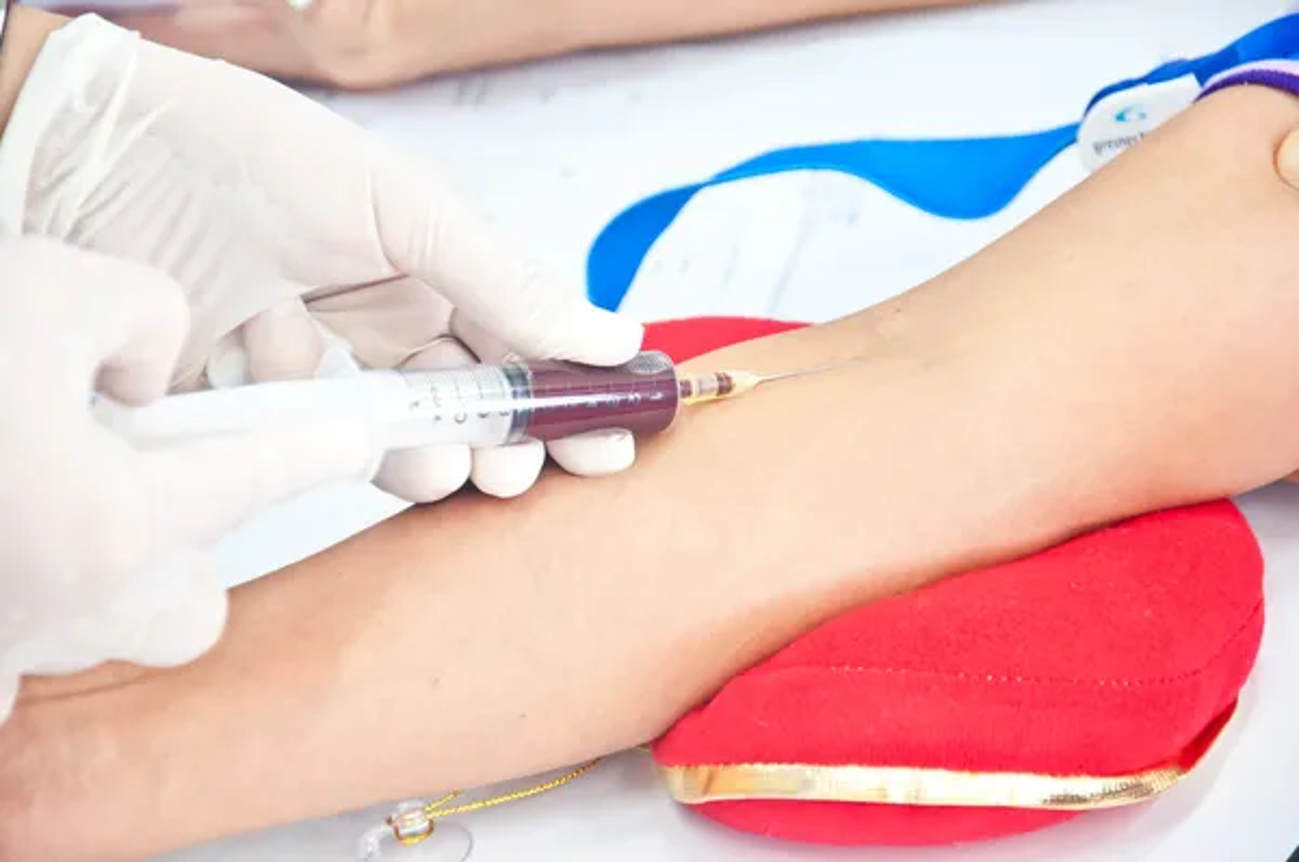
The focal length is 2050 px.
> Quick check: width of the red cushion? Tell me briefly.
Something like 0.132 m.
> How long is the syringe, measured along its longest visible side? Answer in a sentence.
I'd put the syringe at 0.152 m.
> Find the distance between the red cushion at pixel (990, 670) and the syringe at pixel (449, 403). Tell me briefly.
Somewhere around 0.129 m.
